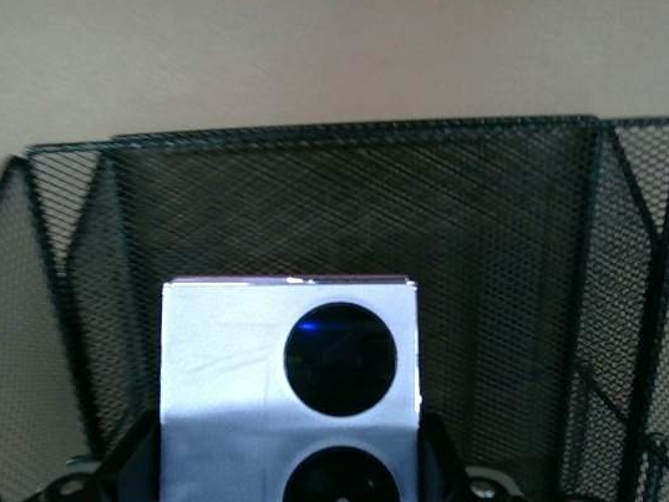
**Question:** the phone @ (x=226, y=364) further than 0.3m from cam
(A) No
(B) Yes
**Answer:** A

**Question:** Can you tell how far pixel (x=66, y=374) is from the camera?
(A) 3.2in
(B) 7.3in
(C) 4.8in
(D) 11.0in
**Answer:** B

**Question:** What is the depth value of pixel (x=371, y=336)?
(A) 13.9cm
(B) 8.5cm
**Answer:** A

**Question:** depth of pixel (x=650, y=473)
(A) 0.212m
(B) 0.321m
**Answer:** A

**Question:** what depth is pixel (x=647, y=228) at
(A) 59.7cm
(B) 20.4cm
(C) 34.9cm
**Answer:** B

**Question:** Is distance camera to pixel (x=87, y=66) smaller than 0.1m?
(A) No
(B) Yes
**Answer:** A

